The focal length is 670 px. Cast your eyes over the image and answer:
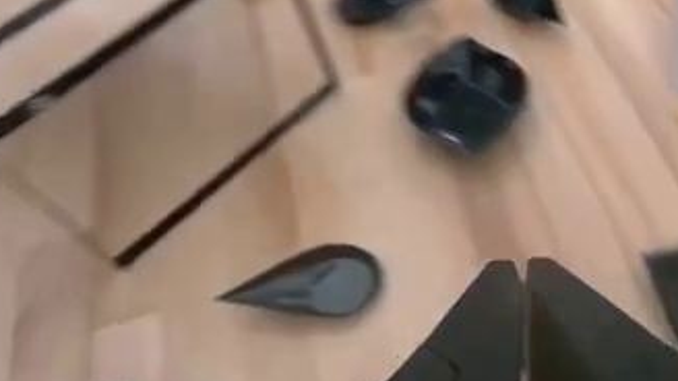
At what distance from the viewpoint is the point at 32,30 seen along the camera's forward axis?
1.312 ft

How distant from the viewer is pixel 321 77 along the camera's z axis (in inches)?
21.14

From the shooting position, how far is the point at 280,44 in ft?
1.86

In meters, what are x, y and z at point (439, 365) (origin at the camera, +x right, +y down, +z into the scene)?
(0.010, 0.018, 0.068)

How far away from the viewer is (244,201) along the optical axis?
485 mm

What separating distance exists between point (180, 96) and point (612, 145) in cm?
33.4

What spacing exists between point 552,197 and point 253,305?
0.664ft

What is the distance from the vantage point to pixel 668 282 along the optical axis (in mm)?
369

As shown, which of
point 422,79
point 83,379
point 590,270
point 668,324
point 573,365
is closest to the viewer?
point 573,365

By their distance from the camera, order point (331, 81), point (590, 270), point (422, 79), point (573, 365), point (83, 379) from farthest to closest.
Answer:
point (331, 81)
point (422, 79)
point (83, 379)
point (590, 270)
point (573, 365)

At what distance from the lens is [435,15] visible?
0.55 metres

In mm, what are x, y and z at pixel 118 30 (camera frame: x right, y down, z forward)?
(-115, -86, 384)

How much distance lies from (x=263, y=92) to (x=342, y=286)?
0.634 feet

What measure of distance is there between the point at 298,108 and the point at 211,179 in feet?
0.27

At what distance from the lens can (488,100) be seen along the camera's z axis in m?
0.46

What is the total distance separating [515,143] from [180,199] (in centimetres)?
23.9

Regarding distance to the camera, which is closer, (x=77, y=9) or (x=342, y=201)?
(x=77, y=9)

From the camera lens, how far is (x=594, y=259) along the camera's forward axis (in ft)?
1.32

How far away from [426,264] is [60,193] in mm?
274

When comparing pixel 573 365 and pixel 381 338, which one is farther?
pixel 381 338

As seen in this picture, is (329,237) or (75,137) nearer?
(329,237)

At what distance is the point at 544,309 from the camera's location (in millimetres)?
83

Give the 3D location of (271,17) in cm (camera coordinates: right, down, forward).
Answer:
(-5.5, -14.8, 58.8)
